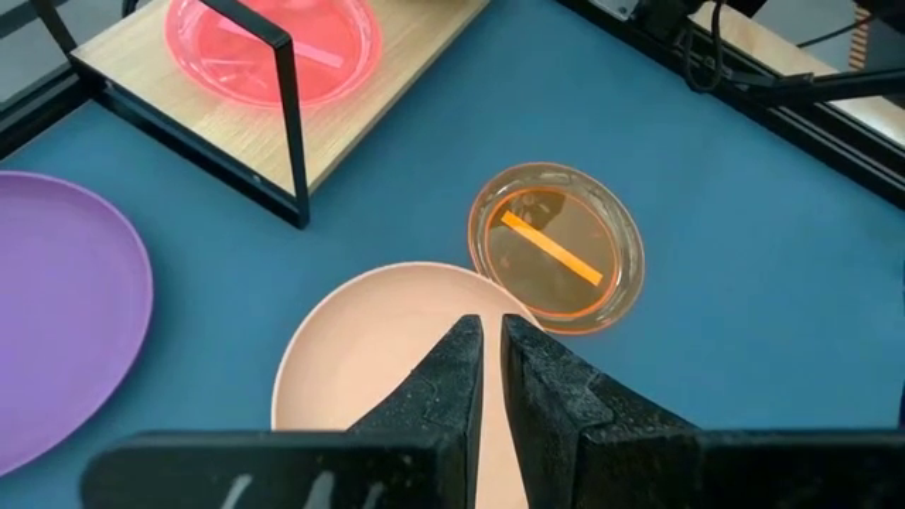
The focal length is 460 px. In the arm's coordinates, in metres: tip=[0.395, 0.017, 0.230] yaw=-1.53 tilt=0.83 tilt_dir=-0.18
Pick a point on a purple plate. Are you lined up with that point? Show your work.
Purple plate: at (77, 287)
Where the gripper would land, going straight down: (393, 432)
Gap right in the image ~ -0.214 m
Gap up in the image ~ 0.084 m
Image right, in the arm's axes = (cos(yaw), sin(yaw)) = (cos(-1.53), sin(-1.53)) = (0.041, -0.999)
Image up, in the arm's axes = (-sin(yaw), cos(yaw)) = (0.999, 0.041)
Move = gap right * image right + gap up * image up = -0.214 * (0.041, -0.999) + 0.084 * (0.999, 0.041) = (0.075, 0.217) m
New position = tip + move = (0.395, 0.017) + (0.075, 0.217) = (0.470, 0.234) m
Length of the move = sqrt(0.075**2 + 0.217**2) = 0.230 m
Lined up (within 0.02 m)? 0.230 >= 0.02, so no
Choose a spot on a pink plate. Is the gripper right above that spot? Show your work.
Pink plate: at (218, 51)
Where the gripper would land, going straight down: (393, 432)
Gap right in the image ~ -0.155 m
Gap up in the image ~ 0.265 m
Image right, in the arm's axes = (cos(yaw), sin(yaw)) = (cos(-1.53), sin(-1.53)) = (0.041, -0.999)
Image up, in the arm's axes = (-sin(yaw), cos(yaw)) = (0.999, 0.041)
Move = gap right * image right + gap up * image up = -0.155 * (0.041, -0.999) + 0.265 * (0.999, 0.041) = (0.258, 0.166) m
New position = tip + move = (0.395, 0.017) + (0.258, 0.166) = (0.653, 0.183) m
Length of the move = sqrt(0.258**2 + 0.166**2) = 0.307 m
Lined up (within 0.02 m)? 0.307 >= 0.02, so no
